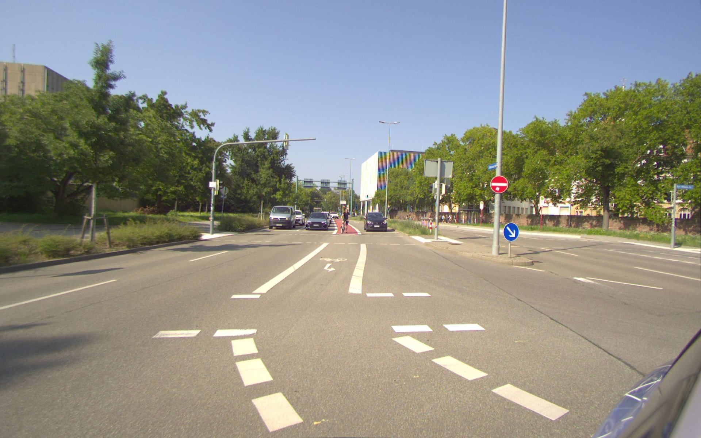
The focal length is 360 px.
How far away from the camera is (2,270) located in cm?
836

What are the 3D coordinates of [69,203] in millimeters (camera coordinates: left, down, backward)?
(16677, -680, -21888)

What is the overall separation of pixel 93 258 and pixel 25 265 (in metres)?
2.01

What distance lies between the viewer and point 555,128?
174 ft

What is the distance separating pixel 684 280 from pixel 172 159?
80.6 feet

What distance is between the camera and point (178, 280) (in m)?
7.65

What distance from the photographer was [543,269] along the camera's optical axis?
9804 millimetres

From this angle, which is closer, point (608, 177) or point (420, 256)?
point (420, 256)

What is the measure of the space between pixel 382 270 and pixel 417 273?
95cm

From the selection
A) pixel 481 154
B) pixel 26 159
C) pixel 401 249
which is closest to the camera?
pixel 401 249

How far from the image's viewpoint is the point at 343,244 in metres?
16.9

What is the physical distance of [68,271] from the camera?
8491 millimetres

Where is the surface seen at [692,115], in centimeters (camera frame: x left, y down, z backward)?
(-3926, -1082, -4105)

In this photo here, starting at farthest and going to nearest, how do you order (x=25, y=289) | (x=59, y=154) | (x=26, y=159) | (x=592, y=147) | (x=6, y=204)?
(x=592, y=147), (x=6, y=204), (x=26, y=159), (x=59, y=154), (x=25, y=289)

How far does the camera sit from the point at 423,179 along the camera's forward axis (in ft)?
240

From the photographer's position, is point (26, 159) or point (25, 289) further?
point (26, 159)

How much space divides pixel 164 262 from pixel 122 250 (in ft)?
10.4

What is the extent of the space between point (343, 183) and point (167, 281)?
6309cm

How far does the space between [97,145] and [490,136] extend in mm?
64416

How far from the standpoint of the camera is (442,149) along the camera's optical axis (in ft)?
246

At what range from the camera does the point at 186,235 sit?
17.1m

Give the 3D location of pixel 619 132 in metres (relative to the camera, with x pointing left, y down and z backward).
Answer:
(-23.92, -6.95, -31.72)

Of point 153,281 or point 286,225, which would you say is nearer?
point 153,281
